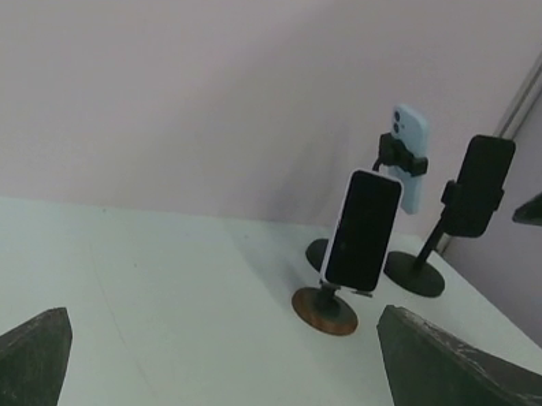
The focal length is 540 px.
how long the dark phone at column 472, row 200 in real life
Roughly is fine.
Answer:
15 cm
Camera distance of the phone stand at column 316, row 306? Roughly is fine.
Answer:
71 cm
